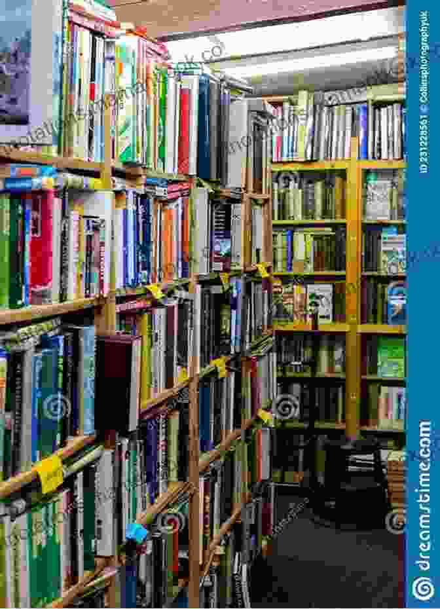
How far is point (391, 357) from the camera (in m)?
4.828
